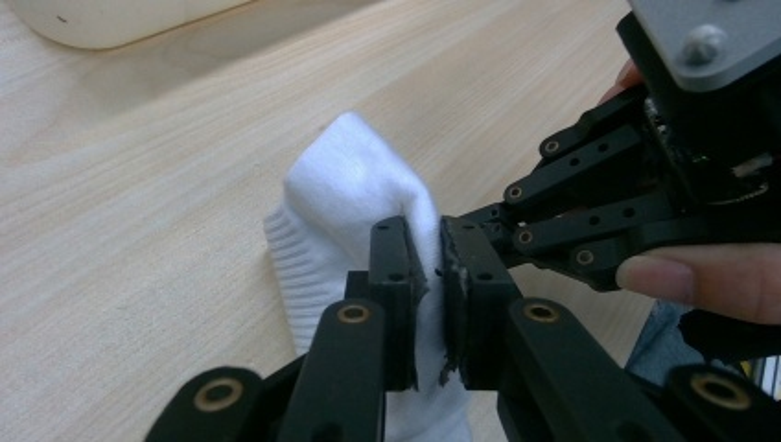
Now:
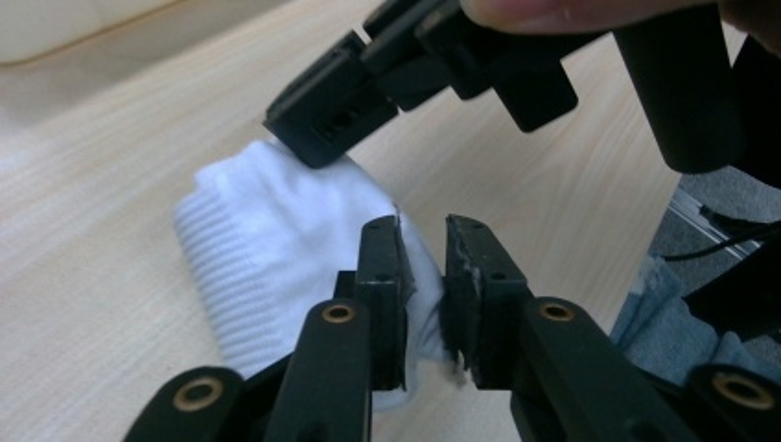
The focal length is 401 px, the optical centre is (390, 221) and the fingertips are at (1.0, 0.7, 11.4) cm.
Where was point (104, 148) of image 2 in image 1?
[185, 142]
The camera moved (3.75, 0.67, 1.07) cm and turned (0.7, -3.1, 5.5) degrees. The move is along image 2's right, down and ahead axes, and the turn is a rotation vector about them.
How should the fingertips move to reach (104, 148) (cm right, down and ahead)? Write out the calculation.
Same point in image 1: (185, 142)
Lens distortion: small
Without the rotation = (185, 142) rotated by (-0.7, 3.1, -5.5) degrees = (206, 167)
Parallax in x = 206 - 104 = 102 px
Pixels from centre = 206 - 390 = -184 px
Depth = (focal length * move right - pixels from centre * move ahead) / parallax = (401 * 3.75 - (-184) * 1.07) / 102 = (1503.75 - (-196.88)) / 102 = 1700.63 / 102 = 16.7 cm
Right of the camera ~ -12.1 cm
Down from the camera ~ -3.1 cm
From the fingertips = (right, down, depth) - fingertips = (-12.1, -3.1, 16.7) - (1.0, 0.7, 11.4) = (-13.1, -3.8, 5.3) cm
Is that point where the fingertips would close? no
